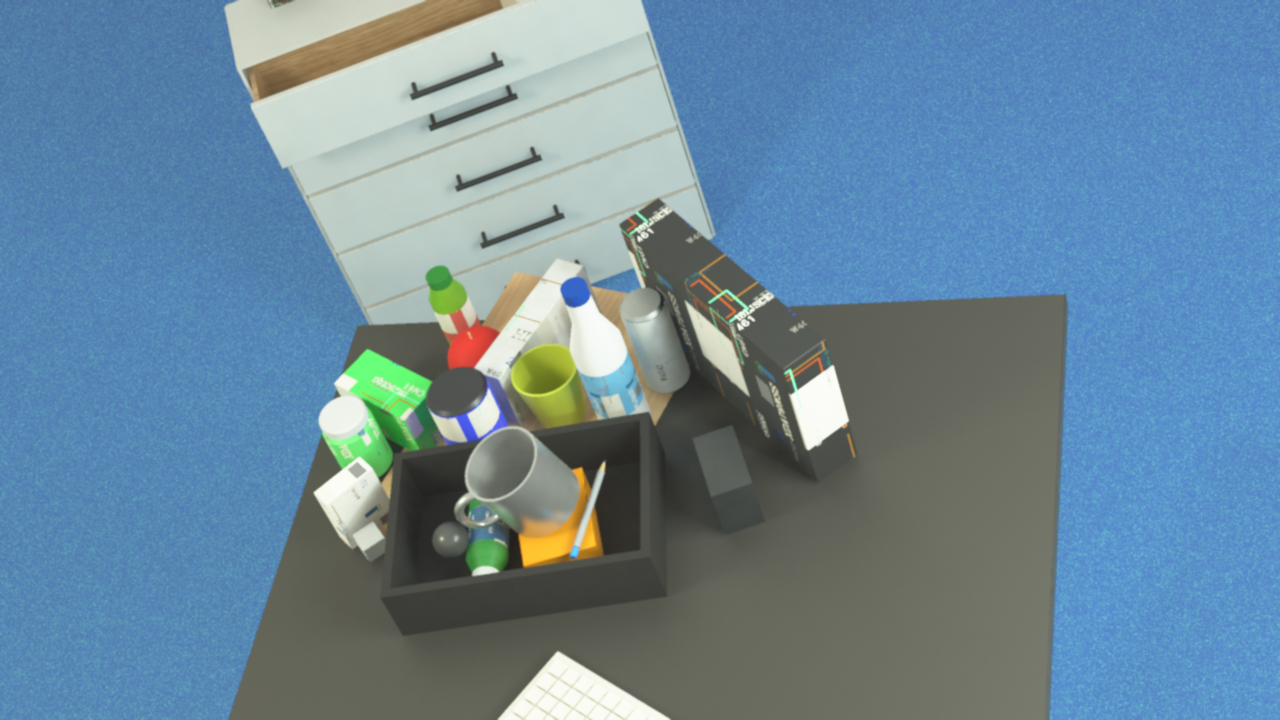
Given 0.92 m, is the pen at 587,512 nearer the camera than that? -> no
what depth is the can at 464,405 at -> It's about 2.35 m away.
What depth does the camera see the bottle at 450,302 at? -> Approximately 2.50 m.
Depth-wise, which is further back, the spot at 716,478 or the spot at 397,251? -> The more distant is the spot at 397,251.
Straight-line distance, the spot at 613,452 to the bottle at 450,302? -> The distance is about 0.30 m.
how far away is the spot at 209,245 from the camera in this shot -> 4.13 m.
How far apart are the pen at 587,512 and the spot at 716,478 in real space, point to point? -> About 0.15 m.
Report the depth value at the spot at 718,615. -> It's 2.21 m away.
